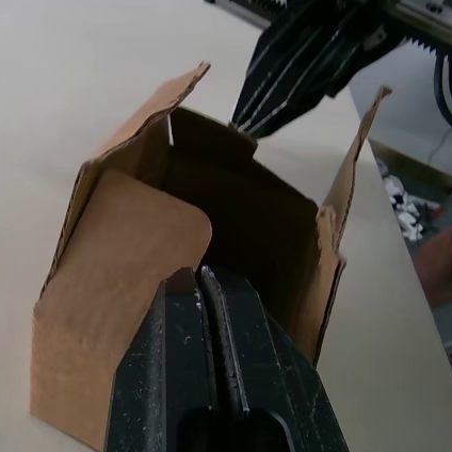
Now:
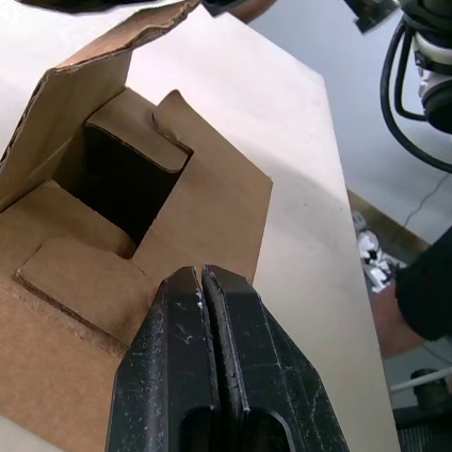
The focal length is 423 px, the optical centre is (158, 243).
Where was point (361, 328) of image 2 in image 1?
[415, 298]
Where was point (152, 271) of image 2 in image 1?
hidden
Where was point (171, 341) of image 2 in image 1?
on the gripper
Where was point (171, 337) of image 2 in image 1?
on the gripper
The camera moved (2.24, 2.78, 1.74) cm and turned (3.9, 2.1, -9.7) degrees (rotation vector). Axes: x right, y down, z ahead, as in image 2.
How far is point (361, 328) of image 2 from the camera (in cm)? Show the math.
Match in image 1: (415, 298)
Lens distortion: small
With the camera's turn undone = (415, 298) rotated by (-3.9, -2.1, 9.7) degrees = (383, 367)
Disparity in y = 367 - 328 = 39 px
Pixels from centre = 367 - 243 = 124 px
Depth = (focal length * move down - pixels from centre * move ahead) / disparity = (423 * 2.78 - 124 * 1.74) / 39 = (1175.94 - 215.76) / 39 = 960.18 / 39 = 24.6 cm
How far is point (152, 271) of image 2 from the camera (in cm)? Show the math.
Match in image 1: hidden, so can't triangulate
Depth by eye ≈ 10.8 cm
